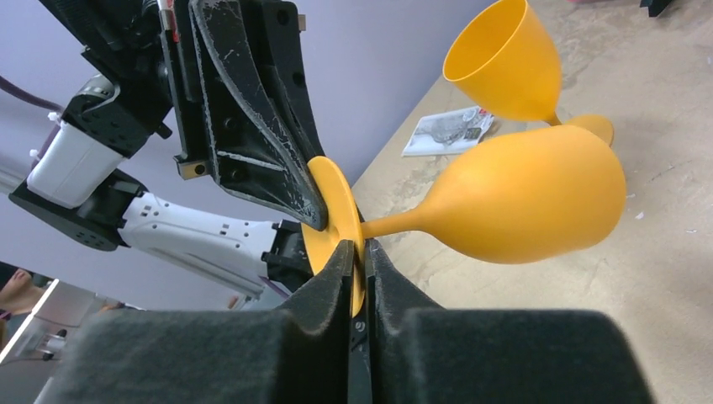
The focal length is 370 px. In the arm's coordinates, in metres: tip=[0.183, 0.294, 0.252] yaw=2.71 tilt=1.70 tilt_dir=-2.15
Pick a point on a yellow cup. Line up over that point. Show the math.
Yellow cup: at (501, 65)
Where the gripper would land: (621, 402)
Gap right in the picture: about 0.079 m (as if seen from straight overhead; perspective puts the point's pixel left of the landing spot)
Gap up in the picture: about 0.184 m
Picture right, in the arm's axes = (cos(yaw), sin(yaw)) = (cos(2.71), sin(2.71)) = (-0.908, 0.418)
Picture up, in the arm's axes = (-sin(yaw), cos(yaw)) = (-0.418, -0.908)
Move = gap right * picture right + gap up * picture up = 0.079 * (-0.908, 0.418) + 0.184 * (-0.418, -0.908) = (-0.149, -0.134) m
Goal = tip + move = (0.183, 0.294) + (-0.149, -0.134) = (0.034, 0.160) m
Length of the move = sqrt((-0.149)^2 + (-0.134)^2) = 0.200 m
Lined up before the move (within 0.02 m)? 0.200 >= 0.02, so no
